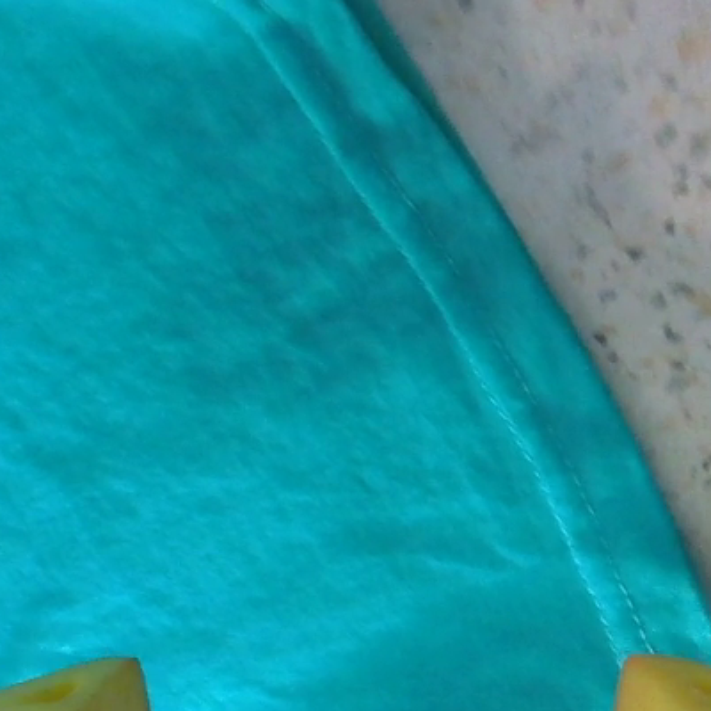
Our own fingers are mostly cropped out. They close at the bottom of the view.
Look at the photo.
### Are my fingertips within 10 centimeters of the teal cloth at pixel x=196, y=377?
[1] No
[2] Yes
2

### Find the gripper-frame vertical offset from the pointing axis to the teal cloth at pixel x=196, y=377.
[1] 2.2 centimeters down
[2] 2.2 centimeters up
2

